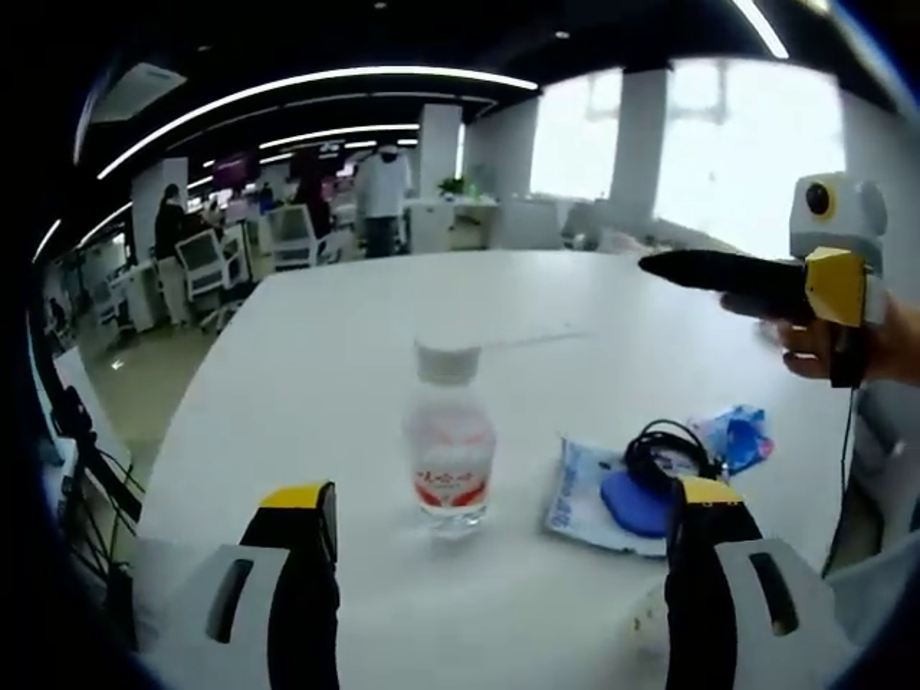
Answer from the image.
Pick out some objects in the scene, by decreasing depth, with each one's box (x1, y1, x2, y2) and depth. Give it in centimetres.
- green potted plant: [438, 177, 466, 200]; 320.6 cm
- office chair: [332, 193, 358, 231]; 258.7 cm
- office chair: [267, 206, 345, 270]; 205.0 cm
- coiled black cable: [622, 418, 723, 496]; 27.7 cm
- blue and white packet: [545, 438, 666, 558]; 23.8 cm
- blue round object: [599, 470, 673, 538]; 23.1 cm
- clear plastic bottle: [404, 344, 496, 533]; 15.4 cm

